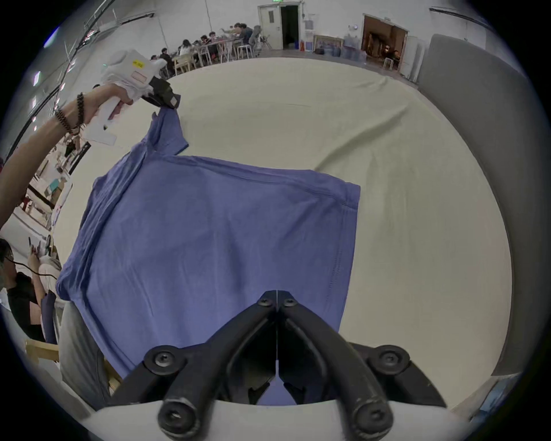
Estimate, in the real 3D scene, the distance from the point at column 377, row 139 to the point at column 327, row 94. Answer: Approx. 23.2 cm
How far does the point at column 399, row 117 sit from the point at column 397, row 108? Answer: Approx. 9.6 cm
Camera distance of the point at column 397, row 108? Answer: Approx. 34.7 cm
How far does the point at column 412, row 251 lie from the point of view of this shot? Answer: Approx. 16.0 cm
